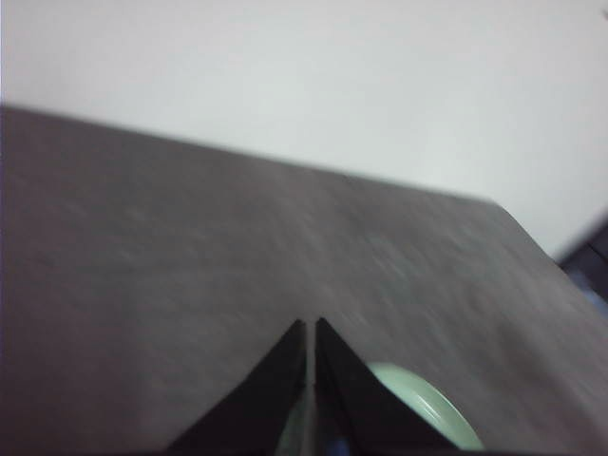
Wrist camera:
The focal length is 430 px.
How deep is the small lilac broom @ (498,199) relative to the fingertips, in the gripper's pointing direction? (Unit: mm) Small lilac broom not found
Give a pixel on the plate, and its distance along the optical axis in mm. (427,408), 505mm
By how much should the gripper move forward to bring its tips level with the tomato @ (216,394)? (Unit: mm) Not visible
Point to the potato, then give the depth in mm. Not found
